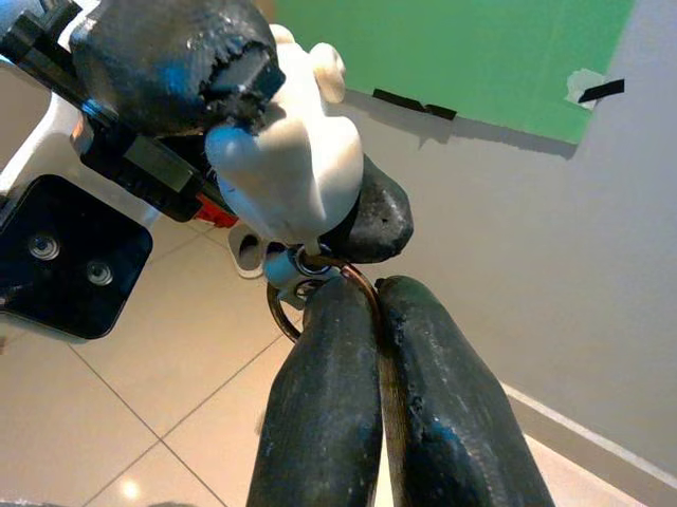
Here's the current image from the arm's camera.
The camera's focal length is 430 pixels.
Operator: What depth does the camera see point (412, 345) at?
A. 0.069 metres
B. 0.144 metres
Robot: A.
Operator: Of point (207, 487) and point (90, 271), which lies nearer to the camera?
A. point (90, 271)
B. point (207, 487)
Robot: A.
Operator: Who's closer to the camera, point (80, 160) or point (602, 442)?
A. point (602, 442)
B. point (80, 160)
Robot: B.
Operator: Can you tell how far point (644, 463) is from the camera?
A. 0.190 metres
B. 0.387 metres
C. 0.788 metres
Robot: C.
Operator: How far is point (517, 121) located from point (602, 442)?
A. 0.317 metres
B. 0.632 metres
Robot: B.
